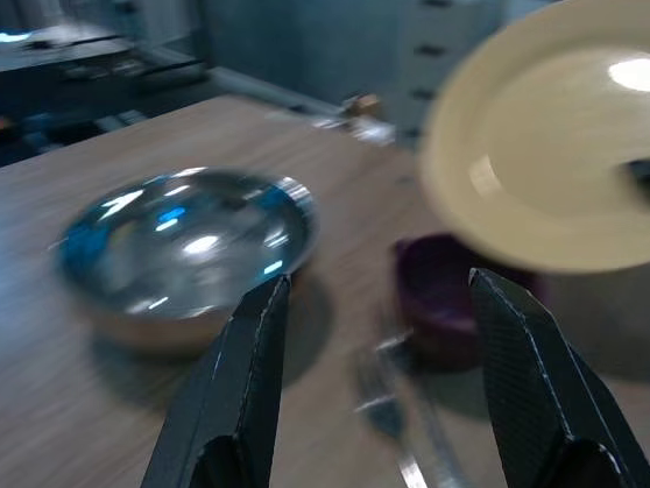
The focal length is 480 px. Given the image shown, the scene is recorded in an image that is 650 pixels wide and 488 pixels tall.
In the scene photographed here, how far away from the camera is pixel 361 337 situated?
0.34m

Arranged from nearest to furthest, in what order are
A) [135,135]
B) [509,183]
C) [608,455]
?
[608,455]
[509,183]
[135,135]

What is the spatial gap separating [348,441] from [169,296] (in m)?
0.15

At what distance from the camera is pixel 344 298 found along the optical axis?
0.37 metres

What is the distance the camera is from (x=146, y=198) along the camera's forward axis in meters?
0.36

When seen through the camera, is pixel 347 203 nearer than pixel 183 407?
No

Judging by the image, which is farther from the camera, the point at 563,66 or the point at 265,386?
the point at 563,66

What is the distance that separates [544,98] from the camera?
0.34 meters

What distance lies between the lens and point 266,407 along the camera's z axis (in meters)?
0.08

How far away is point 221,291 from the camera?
0.33 metres

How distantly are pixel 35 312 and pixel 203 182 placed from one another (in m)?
0.15

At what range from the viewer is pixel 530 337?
0.262ft

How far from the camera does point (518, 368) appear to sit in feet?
0.27

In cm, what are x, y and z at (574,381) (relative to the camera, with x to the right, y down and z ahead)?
(3.8, 2.1, 7.2)

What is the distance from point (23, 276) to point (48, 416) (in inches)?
5.76

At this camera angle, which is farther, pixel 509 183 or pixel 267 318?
pixel 509 183

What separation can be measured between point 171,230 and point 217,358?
0.972 ft

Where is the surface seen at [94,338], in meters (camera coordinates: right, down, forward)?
(-0.159, 0.065, 0.335)

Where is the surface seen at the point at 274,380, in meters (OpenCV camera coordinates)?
(-0.009, 0.025, 0.088)

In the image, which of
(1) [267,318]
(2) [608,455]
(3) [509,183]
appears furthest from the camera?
(3) [509,183]

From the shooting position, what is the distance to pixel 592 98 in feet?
1.06

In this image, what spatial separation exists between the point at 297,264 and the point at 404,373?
10.0 cm
